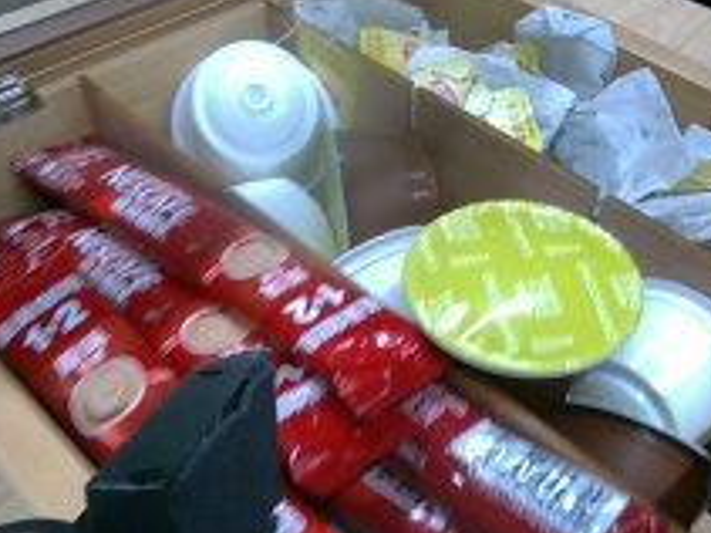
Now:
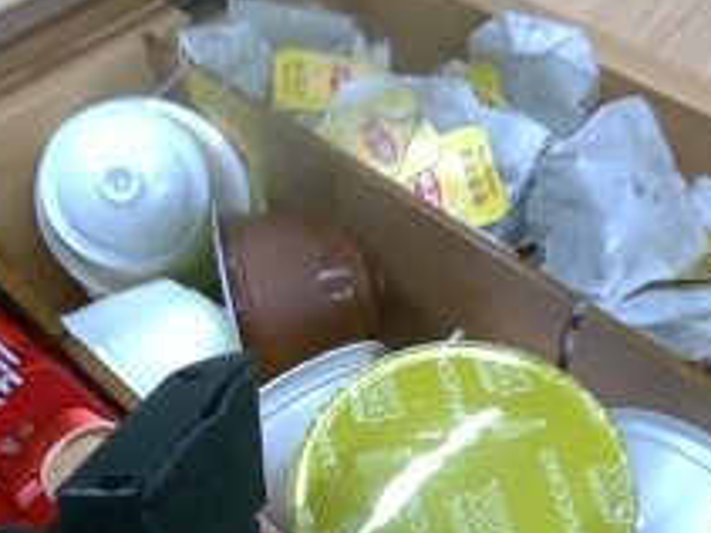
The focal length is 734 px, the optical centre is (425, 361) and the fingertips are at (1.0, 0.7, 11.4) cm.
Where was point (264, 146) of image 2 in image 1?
[357, 87]
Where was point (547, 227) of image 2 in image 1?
[574, 157]
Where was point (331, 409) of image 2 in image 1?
[430, 233]
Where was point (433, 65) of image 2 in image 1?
[484, 45]
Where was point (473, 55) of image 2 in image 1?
[518, 37]
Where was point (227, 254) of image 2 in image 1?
[338, 151]
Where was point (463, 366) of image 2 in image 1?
[522, 213]
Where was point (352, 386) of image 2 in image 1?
[442, 220]
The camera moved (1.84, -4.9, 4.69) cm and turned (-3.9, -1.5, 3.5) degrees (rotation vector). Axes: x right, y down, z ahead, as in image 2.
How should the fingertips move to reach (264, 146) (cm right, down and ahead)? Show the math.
In image 1: (357, 87)
Lens distortion: small
Corrected for the turn = (357, 87) rotated by (3.9, 1.5, -3.5) degrees = (356, 34)
Disparity in y = 34 − 146 = -112 px
Pixels from centre = 34 − 361 = -327 px
Depth = (focal length × move down − pixels from centre × move ahead) ÷ disparity = (734 × (-4.9) − (-327) × 4.69) ÷ (-112) = (-3596.6 − (-1533.63)) ÷ (-112) = -2062.97 ÷ (-112) = 18.4 cm
Right of the camera = (x − centre x) × depth ÷ focal length = (264 − 425) × 18.4 ÷ 734 = -4.0 cm
Down from the camera = (y − centre y) × depth ÷ focal length = (146 − 361) × 18.4 ÷ 734 = -5.4 cm
From the fingertips = (right, down, depth) − fingertips = (-4.0, -5.4, 18.4) − (1.0, 0.7, 11.4) = (-5.0, -6.1, 7.0) cm
Between the fingers? no
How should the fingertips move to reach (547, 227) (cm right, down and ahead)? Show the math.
In image 1: (574, 157)
Lens distortion: small
Corrected for the turn = (574, 157) rotated by (3.9, 1.5, -3.5) degrees = (583, 91)
Disparity in y = 91 − 227 = -136 px
Pixels from centre = 91 − 361 = -270 px
Depth = (focal length × move down − pixels from centre × move ahead) ÷ disparity = (734 × (-4.9) − (-270) × 4.69) ÷ (-136) = (-3596.6 − (-1266.3)) ÷ (-136) = -2330.3 ÷ (-136) = 17.1 cm
Right of the camera = (x − centre x) × depth ÷ focal length = (547 − 425) × 17.1 ÷ 734 = 2.8 cm
Down from the camera = (y − centre y) × depth ÷ focal length = (227 − 361) × 17.1 ÷ 734 = -3.1 cm
From the fingertips = (right, down, depth) − fingertips = (2.8, -3.1, 17.1) − (1.0, 0.7, 11.4) = (1.8, -3.8, 5.7) cm
Between the fingers? no
